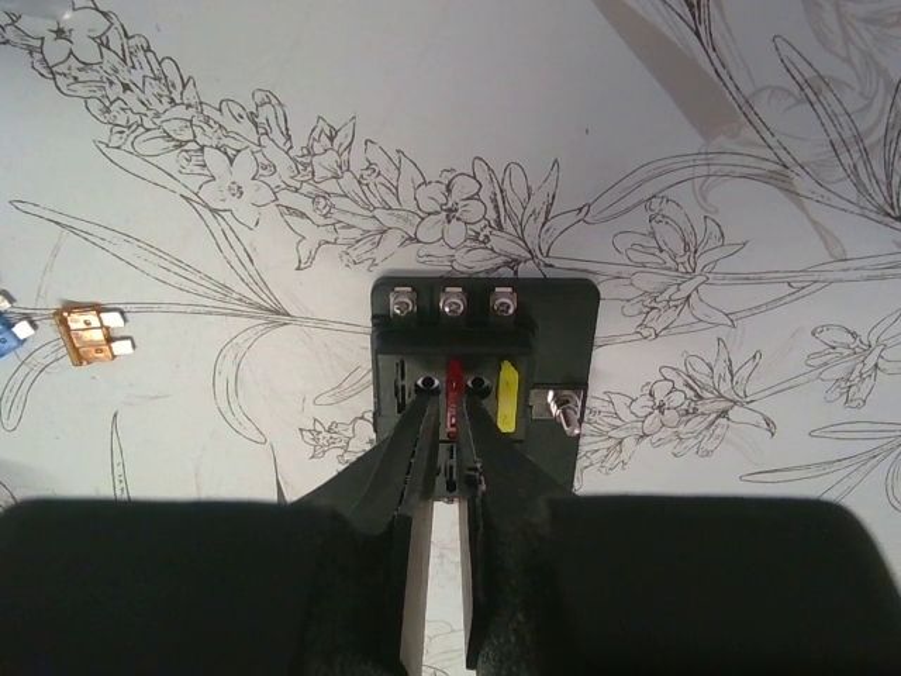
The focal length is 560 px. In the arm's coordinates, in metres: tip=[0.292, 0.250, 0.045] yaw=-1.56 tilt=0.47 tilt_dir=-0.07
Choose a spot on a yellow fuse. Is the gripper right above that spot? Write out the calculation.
Yellow fuse: at (507, 397)
Spot straight below the gripper: (433, 381)
Offset right in the image: about 0.022 m
Offset up in the image: about -0.006 m
Image right, in the arm's axes = (cos(yaw), sin(yaw)) = (cos(-1.56), sin(-1.56)) = (0.011, -1.000)
Image up, in the arm's axes = (-sin(yaw), cos(yaw)) = (1.000, 0.011)
Move = offset right * image right + offset up * image up = 0.022 * (0.011, -1.000) + (-0.006) * (1.000, 0.011) = (-0.006, -0.022) m
Target = tip + move = (0.292, 0.250) + (-0.006, -0.022) = (0.286, 0.228) m
Length of the move = sqrt((-0.006)^2 + (-0.022)^2) = 0.023 m
Lined up (within 0.02 m)? 0.023 >= 0.02, so no
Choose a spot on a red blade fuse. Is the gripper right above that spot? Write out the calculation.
Red blade fuse: at (454, 379)
Spot straight below the gripper: (433, 381)
Offset right in the image: about 0.006 m
Offset up in the image: about 0.002 m
Image right, in the arm's axes = (cos(yaw), sin(yaw)) = (cos(-1.56), sin(-1.56)) = (0.011, -1.000)
Image up, in the arm's axes = (-sin(yaw), cos(yaw)) = (1.000, 0.011)
Move = offset right * image right + offset up * image up = 0.006 * (0.011, -1.000) + 0.002 * (1.000, 0.011) = (0.002, -0.006) m
Target = tip + move = (0.292, 0.250) + (0.002, -0.006) = (0.294, 0.244) m
Length of the move = sqrt(0.002^2 + (-0.006)^2) = 0.006 m
Lined up (within 0.02 m)? 0.006 < 0.02, so yes
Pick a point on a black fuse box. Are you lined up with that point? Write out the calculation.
Black fuse box: at (563, 317)
Spot straight below the gripper: (433, 381)
Offset right in the image: about 0.041 m
Offset up in the image: about 0.013 m
Image right, in the arm's axes = (cos(yaw), sin(yaw)) = (cos(-1.56), sin(-1.56)) = (0.011, -1.000)
Image up, in the arm's axes = (-sin(yaw), cos(yaw)) = (1.000, 0.011)
Move = offset right * image right + offset up * image up = 0.041 * (0.011, -1.000) + 0.013 * (1.000, 0.011) = (0.013, -0.041) m
Target = tip + move = (0.292, 0.250) + (0.013, -0.041) = (0.305, 0.209) m
Length of the move = sqrt(0.013^2 + (-0.041)^2) = 0.043 m
Lined up (within 0.02 m)? 0.043 >= 0.02, so no
